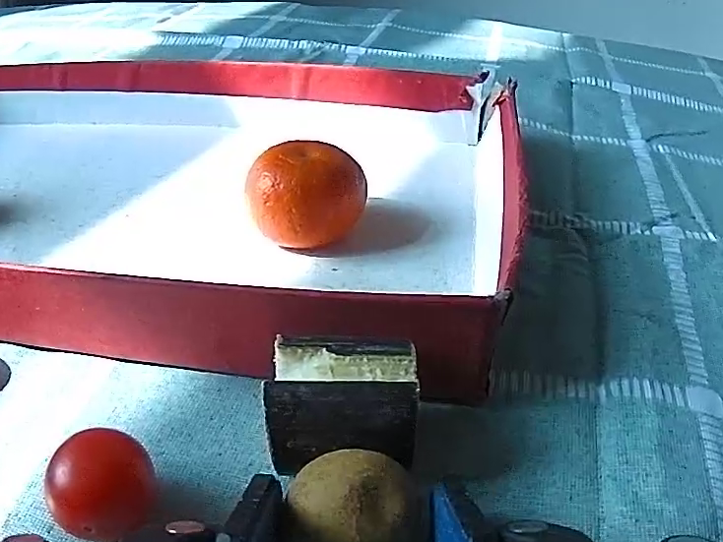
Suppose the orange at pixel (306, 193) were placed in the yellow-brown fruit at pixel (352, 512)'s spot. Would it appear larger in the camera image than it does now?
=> Yes
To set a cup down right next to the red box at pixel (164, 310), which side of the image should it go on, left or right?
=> Left
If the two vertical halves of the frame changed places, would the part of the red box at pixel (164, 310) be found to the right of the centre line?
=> Yes
